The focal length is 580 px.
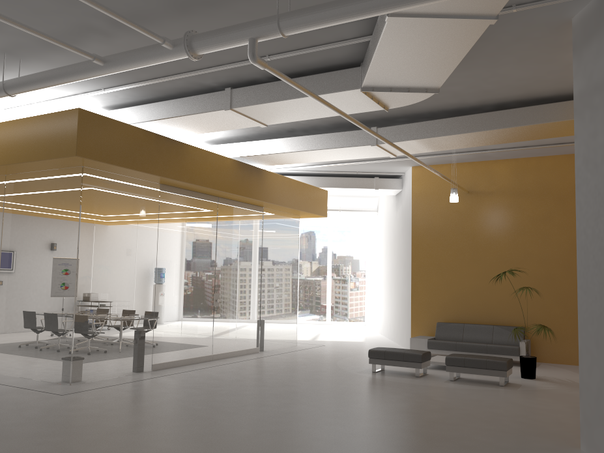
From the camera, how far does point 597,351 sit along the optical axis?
18.4 ft

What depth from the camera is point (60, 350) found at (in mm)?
8592

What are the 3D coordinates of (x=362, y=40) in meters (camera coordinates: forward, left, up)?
(6.84, -0.71, 2.20)

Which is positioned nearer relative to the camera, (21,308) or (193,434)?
(193,434)

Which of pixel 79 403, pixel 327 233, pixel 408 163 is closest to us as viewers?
pixel 79 403

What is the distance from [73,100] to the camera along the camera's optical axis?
9.47 metres

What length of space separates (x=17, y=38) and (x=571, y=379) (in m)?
10.2

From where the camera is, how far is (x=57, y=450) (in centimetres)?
529

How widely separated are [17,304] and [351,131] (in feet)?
20.7

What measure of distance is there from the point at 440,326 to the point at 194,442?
8.63 m

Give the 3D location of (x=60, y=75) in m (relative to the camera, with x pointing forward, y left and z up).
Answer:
(6.95, 2.93, 1.83)

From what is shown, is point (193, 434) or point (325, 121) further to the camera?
point (325, 121)

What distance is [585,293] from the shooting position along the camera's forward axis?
19.2 ft

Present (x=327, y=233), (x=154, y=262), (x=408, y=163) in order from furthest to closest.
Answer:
(x=327, y=233)
(x=408, y=163)
(x=154, y=262)

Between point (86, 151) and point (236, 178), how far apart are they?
3730 millimetres

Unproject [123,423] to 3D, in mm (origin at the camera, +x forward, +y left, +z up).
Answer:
(6355, 1978, -2181)

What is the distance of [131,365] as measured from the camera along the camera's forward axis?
9.52m

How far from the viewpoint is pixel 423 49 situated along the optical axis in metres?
6.21

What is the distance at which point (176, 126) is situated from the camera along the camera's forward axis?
373 inches

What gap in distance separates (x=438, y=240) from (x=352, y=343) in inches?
145

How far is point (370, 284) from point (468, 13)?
53.1ft

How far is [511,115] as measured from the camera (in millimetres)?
9049

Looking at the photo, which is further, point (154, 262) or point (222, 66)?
point (154, 262)
